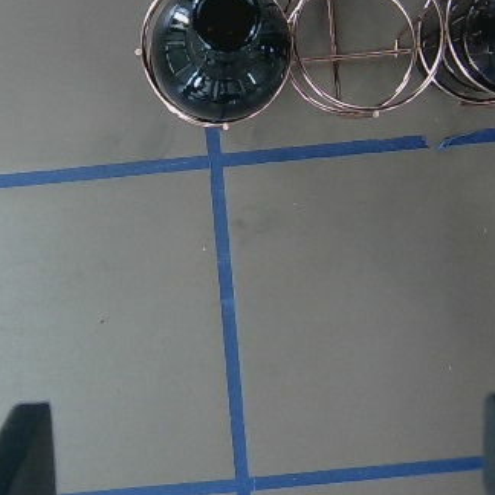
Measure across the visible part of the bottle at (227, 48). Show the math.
Real size ~ 7.2 cm
Edges: (147, 48), (289, 48)
Apparent size = 289 - 147 = 142 px
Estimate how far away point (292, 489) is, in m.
0.520
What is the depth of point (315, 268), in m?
0.517
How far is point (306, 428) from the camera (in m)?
0.519
